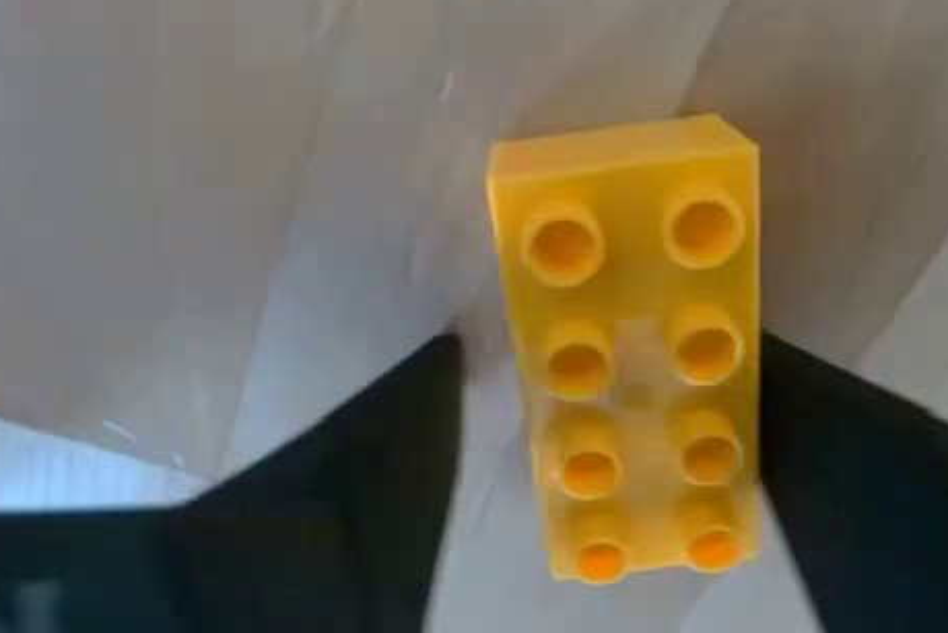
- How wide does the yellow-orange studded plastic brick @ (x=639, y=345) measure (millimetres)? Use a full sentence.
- The physical width of the yellow-orange studded plastic brick @ (x=639, y=345) comes out to 31 millimetres.
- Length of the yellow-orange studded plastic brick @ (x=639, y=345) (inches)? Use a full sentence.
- Taking its longest dimension, the yellow-orange studded plastic brick @ (x=639, y=345) measures about 2.5 inches.
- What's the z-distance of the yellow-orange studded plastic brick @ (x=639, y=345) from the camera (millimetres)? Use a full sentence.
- Seen from the camera, the yellow-orange studded plastic brick @ (x=639, y=345) lies at a depth of 84 millimetres.
